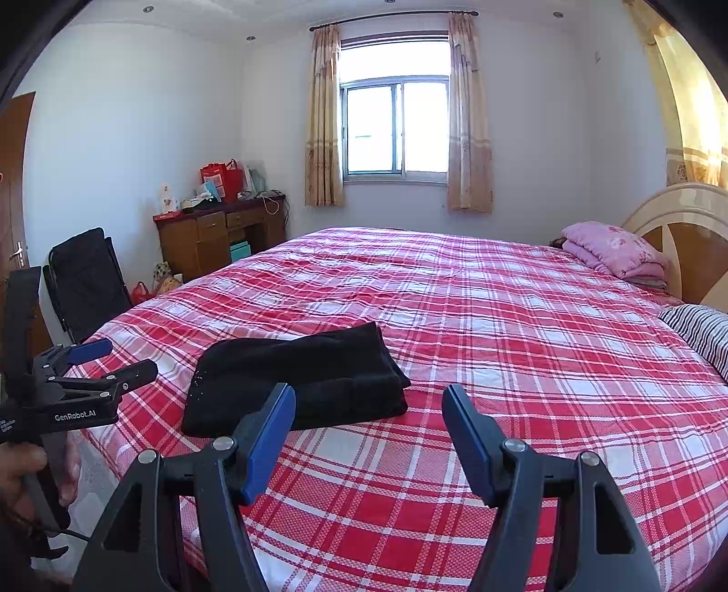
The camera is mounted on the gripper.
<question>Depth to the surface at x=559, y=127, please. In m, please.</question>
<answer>It's about 1.550 m away.</answer>
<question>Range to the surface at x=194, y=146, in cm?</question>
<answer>The depth is 196.6 cm.</answer>
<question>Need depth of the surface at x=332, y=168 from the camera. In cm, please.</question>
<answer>It's roughly 234.1 cm from the lens.</answer>
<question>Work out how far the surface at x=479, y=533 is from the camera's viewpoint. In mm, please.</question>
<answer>I'd say 184 mm.</answer>
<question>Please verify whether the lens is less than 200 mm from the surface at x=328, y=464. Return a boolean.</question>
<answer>False</answer>
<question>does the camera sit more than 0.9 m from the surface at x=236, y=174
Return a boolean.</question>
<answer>True</answer>
